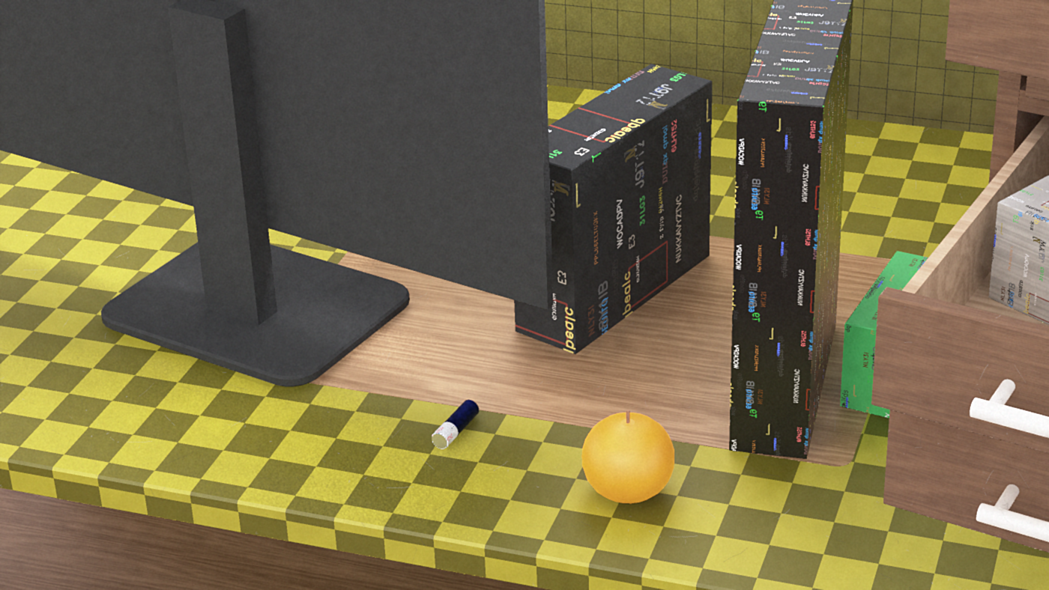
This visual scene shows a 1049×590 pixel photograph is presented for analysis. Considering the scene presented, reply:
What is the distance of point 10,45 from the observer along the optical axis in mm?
1739

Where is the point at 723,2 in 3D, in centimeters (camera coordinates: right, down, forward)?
(19.9, -29.3, 206.7)

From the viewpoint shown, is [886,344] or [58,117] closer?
[886,344]

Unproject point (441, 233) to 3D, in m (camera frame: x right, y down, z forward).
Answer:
(-0.063, -0.047, 1.571)

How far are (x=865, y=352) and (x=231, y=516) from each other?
0.486m

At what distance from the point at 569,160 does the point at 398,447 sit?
25.5cm

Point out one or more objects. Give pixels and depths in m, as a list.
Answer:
- battery (455, 424): 1.554 m
- box (788, 224): 1.426 m

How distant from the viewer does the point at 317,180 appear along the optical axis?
1617 millimetres

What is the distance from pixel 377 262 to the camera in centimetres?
179.6

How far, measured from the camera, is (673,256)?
173.6 cm

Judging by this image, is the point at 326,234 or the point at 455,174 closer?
the point at 455,174

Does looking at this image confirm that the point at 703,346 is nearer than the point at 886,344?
No

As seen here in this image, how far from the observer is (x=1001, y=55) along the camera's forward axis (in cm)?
116.5

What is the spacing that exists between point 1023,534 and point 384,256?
580mm

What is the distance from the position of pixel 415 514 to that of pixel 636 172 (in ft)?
1.145

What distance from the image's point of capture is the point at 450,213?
61.27 inches

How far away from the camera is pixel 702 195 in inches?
68.70

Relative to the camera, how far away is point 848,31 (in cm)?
151.9
